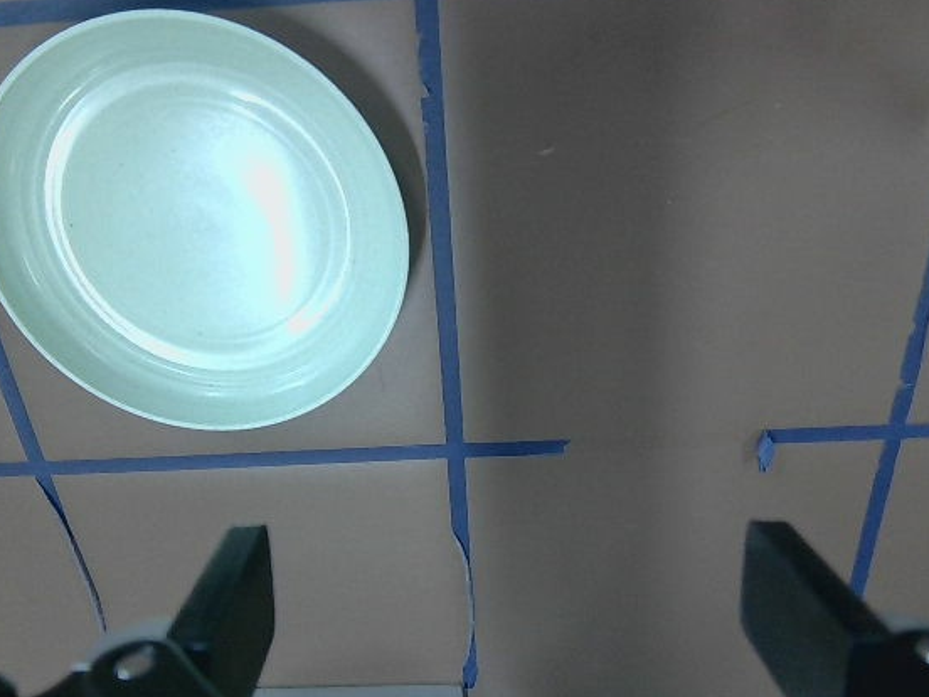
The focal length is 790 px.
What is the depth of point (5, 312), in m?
0.398
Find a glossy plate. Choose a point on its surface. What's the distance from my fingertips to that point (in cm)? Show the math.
Where the fingertips would meet: pixel (505, 541), depth: about 15.9 cm
Glossy plate: pixel (187, 204), depth: about 36.4 cm
Ahead = object depth - fingertip depth = 36.4 - 15.9 = 20.5 cm
Right of the fingertips: about -13.2 cm
Down from the fingertips: about -10.6 cm
Straight-line distance = sqrt(ahead^2 + right^2 + down^2) = sqrt(20.5^2 + (-13.2)^2 + (-10.6)^2) = 26.6 cm
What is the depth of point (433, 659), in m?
0.511
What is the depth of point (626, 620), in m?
0.491
